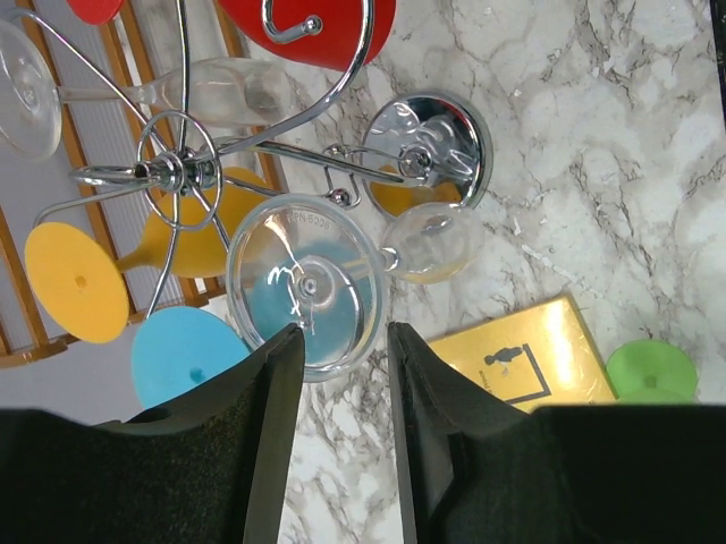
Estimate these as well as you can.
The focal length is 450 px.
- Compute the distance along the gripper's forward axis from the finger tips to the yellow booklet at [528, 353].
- 15.4 cm
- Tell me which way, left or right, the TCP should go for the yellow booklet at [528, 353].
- right
